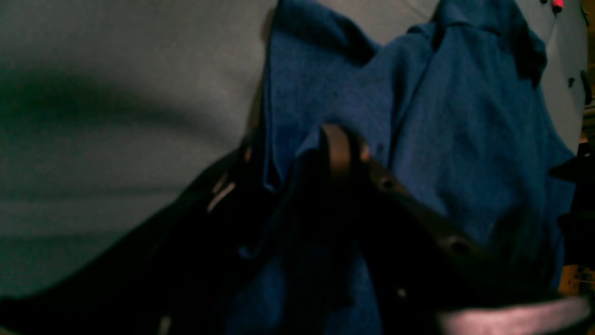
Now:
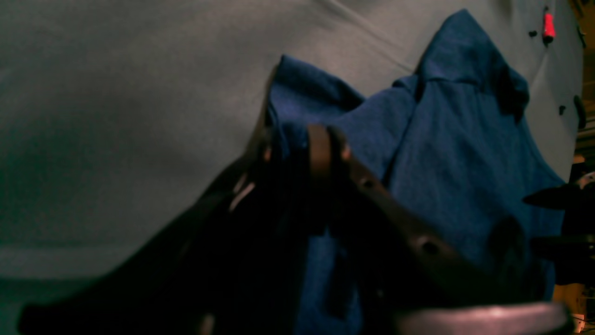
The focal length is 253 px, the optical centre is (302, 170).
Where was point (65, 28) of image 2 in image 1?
out of view
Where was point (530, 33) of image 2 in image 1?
[541, 0]
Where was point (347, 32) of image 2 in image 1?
out of view
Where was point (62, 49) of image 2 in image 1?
out of view
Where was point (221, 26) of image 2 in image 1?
out of view
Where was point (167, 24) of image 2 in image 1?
out of view
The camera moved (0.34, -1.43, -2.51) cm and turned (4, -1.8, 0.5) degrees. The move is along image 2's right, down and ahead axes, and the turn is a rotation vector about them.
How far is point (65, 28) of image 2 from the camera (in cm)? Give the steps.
Same point in image 1: out of view, so can't triangulate
Estimated depth ≈ 9.9 cm
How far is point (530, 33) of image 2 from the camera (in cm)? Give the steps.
Same point in image 1: (541, 0)
Lens distortion: too large to triangulate
Estimated depth ≈ 38.3 cm
